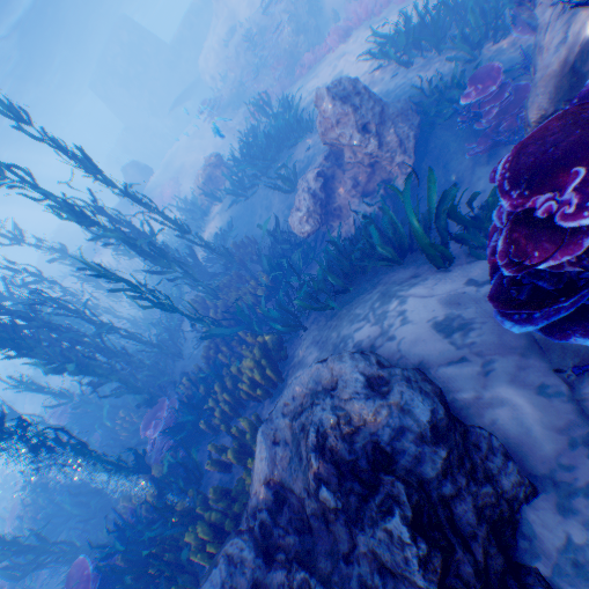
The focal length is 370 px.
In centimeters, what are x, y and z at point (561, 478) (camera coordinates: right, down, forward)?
(200, 138, 275)

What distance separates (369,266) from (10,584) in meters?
13.3

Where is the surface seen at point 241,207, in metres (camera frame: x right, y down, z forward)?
(-1.86, -3.05, 13.04)

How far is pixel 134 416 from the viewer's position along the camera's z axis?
35.1 ft

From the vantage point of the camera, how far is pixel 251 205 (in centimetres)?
1263

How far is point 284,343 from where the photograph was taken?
7957 mm

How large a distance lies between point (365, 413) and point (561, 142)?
2.70 meters

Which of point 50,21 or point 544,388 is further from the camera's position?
point 50,21

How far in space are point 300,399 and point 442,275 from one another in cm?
268

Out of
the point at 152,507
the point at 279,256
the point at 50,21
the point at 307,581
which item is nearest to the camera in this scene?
the point at 307,581

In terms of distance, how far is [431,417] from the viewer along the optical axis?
312 cm

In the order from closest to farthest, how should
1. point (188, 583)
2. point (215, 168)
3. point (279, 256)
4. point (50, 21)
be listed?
point (188, 583), point (279, 256), point (215, 168), point (50, 21)

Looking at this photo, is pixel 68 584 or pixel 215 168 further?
pixel 215 168

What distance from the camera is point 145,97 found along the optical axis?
120 ft

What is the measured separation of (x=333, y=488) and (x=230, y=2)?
29664mm

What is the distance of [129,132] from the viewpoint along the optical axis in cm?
3939

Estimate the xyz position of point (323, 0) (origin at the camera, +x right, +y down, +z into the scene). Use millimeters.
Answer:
(1485, -14868, 18650)

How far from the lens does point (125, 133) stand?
130ft

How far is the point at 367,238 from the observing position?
6.85 m

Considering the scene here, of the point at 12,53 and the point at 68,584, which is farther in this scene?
the point at 12,53

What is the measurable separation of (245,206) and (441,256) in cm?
886

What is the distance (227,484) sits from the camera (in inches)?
249

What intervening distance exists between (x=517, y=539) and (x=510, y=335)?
6.11ft
